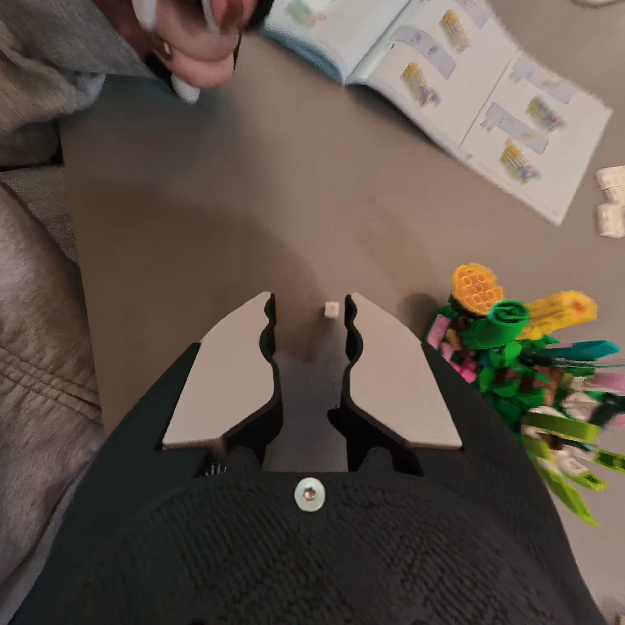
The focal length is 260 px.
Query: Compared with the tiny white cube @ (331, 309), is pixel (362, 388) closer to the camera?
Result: Yep.
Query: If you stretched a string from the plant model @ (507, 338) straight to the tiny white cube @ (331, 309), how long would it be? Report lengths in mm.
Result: About 91 millimetres, straight-line.
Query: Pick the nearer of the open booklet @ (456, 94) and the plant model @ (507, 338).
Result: The closer one is the plant model.
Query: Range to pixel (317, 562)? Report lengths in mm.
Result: Approximately 42 millimetres.
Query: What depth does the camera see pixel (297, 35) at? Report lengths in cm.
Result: I'd say 18.7 centimetres.
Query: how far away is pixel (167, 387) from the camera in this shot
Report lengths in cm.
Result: The depth is 7.6 centimetres.
